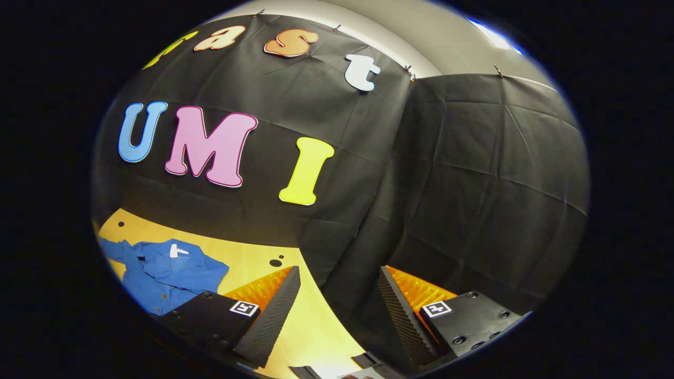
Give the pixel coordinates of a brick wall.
There isn't a brick wall in this view.
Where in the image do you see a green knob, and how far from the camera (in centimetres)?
No green knob in view, so I can't say.
Is the tabletop at pixel [253, 255] less than 45 centimetres away from where the picture was taken? (yes/no)
No
Can you see the black cloth wall? (yes/no)
Yes
